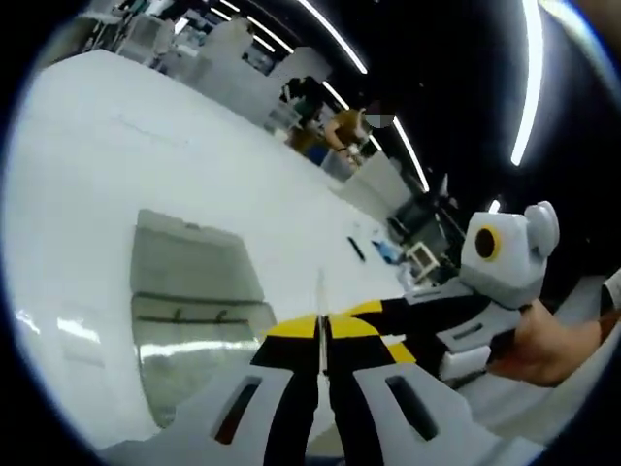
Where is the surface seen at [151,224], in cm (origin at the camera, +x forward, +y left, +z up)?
(19.0, 20.7, 0.0)

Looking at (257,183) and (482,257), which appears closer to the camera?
(482,257)

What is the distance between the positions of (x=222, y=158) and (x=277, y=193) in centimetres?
19.3

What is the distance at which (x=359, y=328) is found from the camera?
8.6 centimetres

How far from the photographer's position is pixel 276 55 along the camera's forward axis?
9.882 ft

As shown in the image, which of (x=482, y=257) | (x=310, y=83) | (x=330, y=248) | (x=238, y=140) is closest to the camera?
(x=482, y=257)

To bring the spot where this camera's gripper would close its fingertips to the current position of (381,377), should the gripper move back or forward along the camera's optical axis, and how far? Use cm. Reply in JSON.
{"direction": "back", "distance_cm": 7.4}

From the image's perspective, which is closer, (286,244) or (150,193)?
(150,193)

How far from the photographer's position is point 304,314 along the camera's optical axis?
12.92 inches

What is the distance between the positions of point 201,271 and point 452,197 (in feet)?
17.033

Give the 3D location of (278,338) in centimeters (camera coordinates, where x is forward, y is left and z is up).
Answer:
(7.7, 1.8, -4.9)

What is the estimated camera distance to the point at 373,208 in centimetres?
144.9

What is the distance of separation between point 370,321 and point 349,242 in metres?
0.617

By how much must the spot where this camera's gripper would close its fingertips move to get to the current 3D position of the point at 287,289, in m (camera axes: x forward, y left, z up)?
(0.219, 0.054, -0.063)

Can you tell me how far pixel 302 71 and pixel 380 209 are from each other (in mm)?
3779

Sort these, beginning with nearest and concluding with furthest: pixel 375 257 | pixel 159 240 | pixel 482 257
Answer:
pixel 482 257
pixel 159 240
pixel 375 257

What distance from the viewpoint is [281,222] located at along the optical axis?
1.614 feet

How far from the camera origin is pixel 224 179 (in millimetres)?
429

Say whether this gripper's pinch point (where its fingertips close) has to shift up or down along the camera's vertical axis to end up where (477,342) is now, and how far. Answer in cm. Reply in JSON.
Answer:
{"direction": "down", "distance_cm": 1.7}

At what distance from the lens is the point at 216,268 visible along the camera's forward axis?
0.235 meters

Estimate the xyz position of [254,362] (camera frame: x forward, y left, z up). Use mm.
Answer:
(59, 23, -49)

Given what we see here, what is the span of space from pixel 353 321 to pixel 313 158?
1.595m

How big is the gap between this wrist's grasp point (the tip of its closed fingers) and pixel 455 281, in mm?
131

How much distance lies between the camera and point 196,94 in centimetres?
66.5

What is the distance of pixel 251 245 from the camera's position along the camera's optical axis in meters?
0.355

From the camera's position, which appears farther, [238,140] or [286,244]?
[238,140]

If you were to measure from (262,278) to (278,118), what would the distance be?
2.683m
